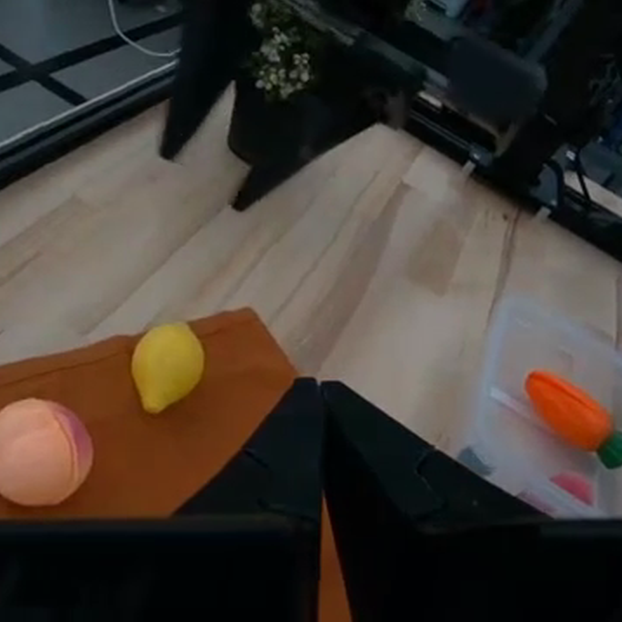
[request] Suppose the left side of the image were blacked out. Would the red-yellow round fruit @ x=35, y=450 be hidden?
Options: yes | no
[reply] yes
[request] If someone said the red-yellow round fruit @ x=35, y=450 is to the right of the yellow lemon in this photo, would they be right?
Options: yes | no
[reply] no
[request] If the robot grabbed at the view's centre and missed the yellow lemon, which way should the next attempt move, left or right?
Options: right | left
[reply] left
